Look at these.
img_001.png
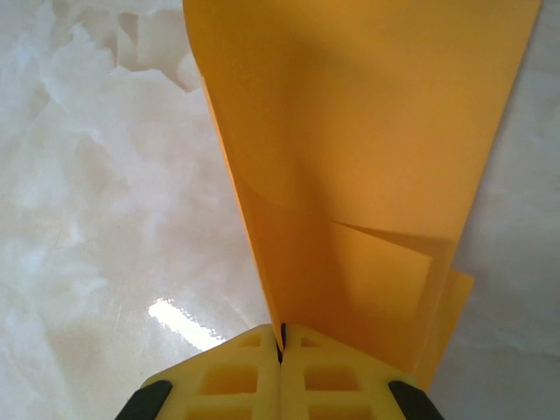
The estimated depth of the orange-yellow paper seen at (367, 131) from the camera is 3.7 inches.
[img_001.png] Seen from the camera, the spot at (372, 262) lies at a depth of 3.6 inches.
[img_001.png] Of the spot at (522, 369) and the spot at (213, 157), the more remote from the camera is the spot at (213, 157).
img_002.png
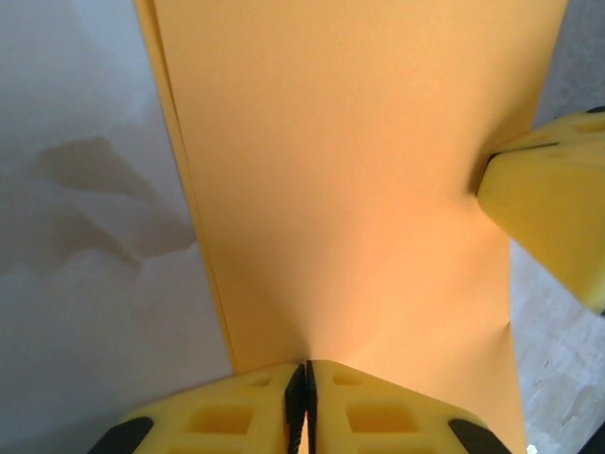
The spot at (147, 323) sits 2.6 inches from the camera.
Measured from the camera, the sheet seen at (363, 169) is 3.2 inches away.
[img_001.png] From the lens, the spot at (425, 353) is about 3.5 inches away.
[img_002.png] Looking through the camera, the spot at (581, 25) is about 4.7 inches away.
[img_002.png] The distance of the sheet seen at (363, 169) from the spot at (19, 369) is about 2.7 inches.
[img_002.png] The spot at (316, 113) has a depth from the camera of 2.8 inches.
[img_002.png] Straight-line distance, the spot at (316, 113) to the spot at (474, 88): 1.9 inches.
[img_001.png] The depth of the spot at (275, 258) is 3.7 inches.
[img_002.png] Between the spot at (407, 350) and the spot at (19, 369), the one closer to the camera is the spot at (19, 369).
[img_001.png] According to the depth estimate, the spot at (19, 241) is 5.3 inches from the camera.
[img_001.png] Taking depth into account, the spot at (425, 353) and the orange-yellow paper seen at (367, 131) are 2.4 inches apart.
